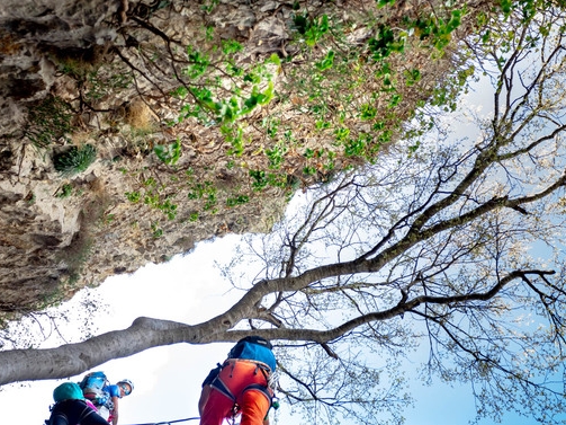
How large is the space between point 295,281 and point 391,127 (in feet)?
10.8

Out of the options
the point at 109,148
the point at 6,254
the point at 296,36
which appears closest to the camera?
the point at 296,36

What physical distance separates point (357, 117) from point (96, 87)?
13.5 ft

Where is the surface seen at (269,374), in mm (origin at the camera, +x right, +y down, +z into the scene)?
(-161, 1889, 7197)

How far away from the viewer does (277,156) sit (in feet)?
26.1

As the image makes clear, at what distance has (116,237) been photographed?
1016 cm

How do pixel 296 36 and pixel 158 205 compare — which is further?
pixel 158 205

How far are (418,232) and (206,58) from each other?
19.7 feet

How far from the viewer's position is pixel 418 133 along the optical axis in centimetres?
996

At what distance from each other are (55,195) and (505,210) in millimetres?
7754

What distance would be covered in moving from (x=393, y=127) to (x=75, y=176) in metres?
4.55

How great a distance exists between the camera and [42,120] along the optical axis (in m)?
6.55

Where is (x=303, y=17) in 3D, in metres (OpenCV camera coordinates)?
(0.17, -1.69, 5.46)

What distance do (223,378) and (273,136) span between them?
10.2ft

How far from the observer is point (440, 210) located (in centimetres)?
1067

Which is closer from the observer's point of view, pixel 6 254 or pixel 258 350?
pixel 258 350

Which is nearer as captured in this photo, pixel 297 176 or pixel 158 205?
pixel 158 205

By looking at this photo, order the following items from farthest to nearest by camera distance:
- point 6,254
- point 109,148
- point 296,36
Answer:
1. point 6,254
2. point 109,148
3. point 296,36

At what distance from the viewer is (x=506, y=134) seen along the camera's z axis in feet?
33.9

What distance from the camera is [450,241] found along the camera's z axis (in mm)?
11490

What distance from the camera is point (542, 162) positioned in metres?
10.7

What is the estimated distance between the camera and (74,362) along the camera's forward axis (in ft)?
26.1

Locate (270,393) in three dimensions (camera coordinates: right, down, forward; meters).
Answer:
(-0.15, 2.07, 7.06)
